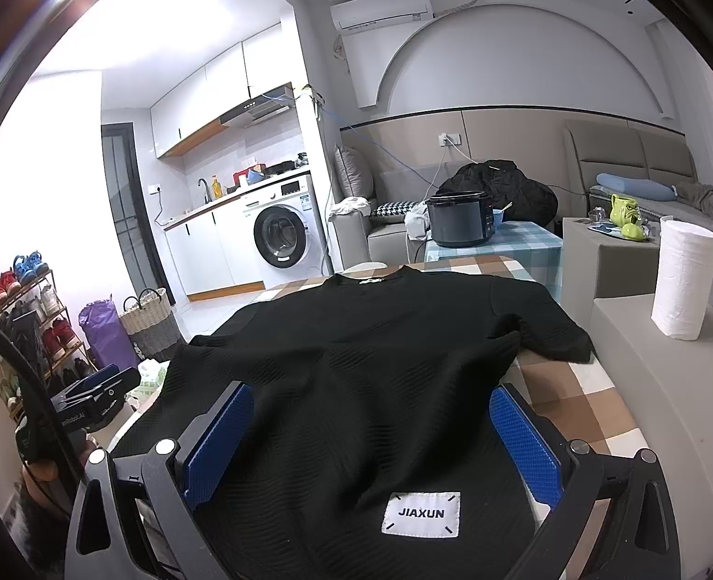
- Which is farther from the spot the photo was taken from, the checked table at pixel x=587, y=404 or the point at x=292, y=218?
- the point at x=292, y=218
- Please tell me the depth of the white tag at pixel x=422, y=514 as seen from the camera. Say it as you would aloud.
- sixteen centimetres
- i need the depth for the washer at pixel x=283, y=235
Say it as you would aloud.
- two hundred eighteen centimetres
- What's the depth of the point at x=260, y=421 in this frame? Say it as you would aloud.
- twenty-eight centimetres
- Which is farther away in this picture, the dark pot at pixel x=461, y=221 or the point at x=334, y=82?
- the point at x=334, y=82
